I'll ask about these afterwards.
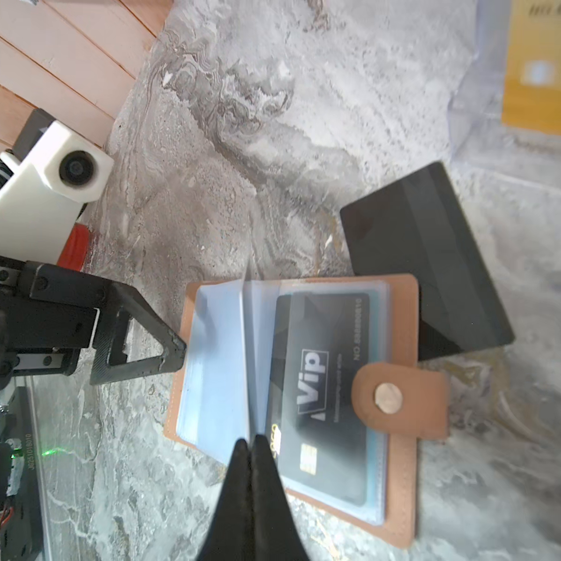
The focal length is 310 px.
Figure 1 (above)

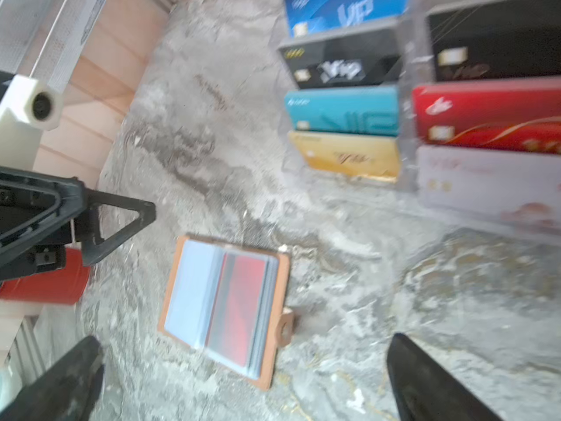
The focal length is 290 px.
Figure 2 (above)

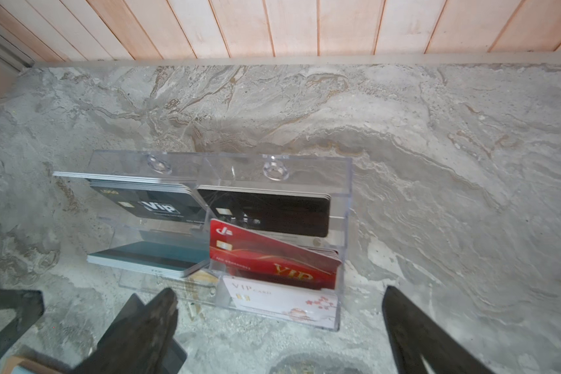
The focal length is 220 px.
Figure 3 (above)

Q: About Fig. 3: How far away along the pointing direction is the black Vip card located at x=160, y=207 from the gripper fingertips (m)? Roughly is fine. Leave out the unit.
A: 0.08
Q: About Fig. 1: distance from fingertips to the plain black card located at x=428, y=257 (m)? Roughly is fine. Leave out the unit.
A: 0.12
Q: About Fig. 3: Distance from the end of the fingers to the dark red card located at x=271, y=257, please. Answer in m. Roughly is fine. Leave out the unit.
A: 0.05
